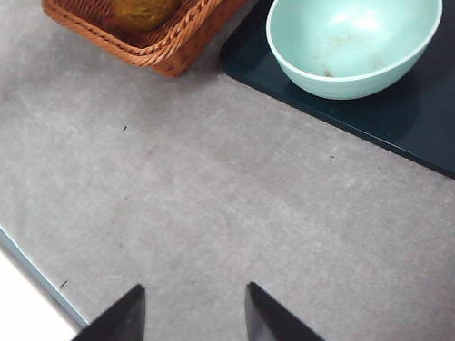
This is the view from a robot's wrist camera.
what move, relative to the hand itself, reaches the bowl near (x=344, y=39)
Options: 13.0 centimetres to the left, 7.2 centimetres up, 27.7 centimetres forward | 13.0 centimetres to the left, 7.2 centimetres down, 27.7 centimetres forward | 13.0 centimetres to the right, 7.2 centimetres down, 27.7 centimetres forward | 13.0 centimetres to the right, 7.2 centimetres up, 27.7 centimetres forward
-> 13.0 centimetres to the right, 7.2 centimetres up, 27.7 centimetres forward
